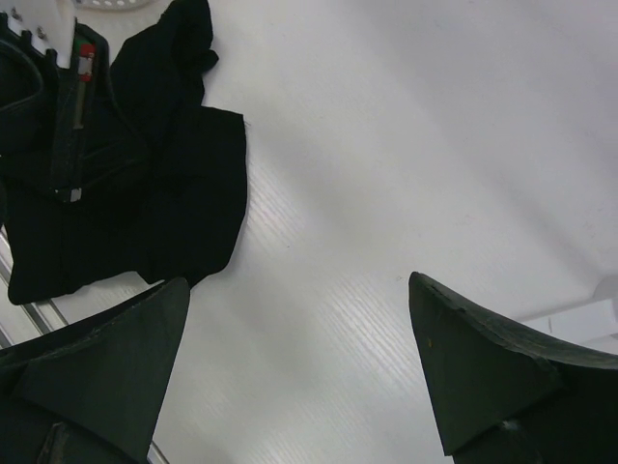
(1) The shorts at (193, 193) - right of the hand or not? True or false?
Solution: False.
